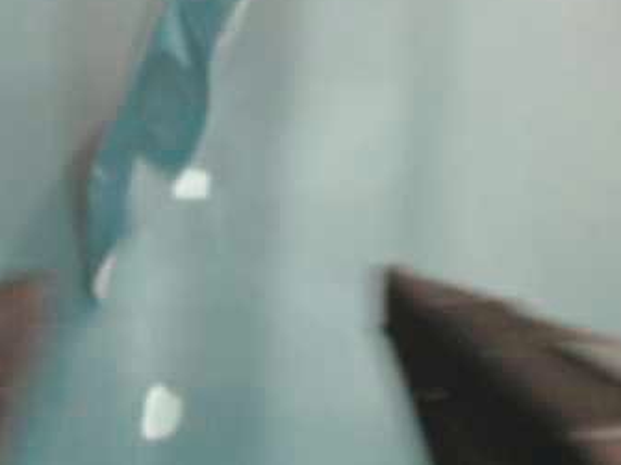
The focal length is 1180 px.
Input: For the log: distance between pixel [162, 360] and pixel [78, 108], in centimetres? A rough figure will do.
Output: 9 centimetres
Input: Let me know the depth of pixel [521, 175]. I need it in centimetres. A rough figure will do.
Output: 44 centimetres
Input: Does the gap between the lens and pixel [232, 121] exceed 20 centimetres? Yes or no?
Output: Yes
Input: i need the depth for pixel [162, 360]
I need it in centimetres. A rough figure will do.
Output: 37 centimetres
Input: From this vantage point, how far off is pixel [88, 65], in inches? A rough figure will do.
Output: 16 inches
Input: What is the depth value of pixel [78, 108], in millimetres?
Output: 398 millimetres
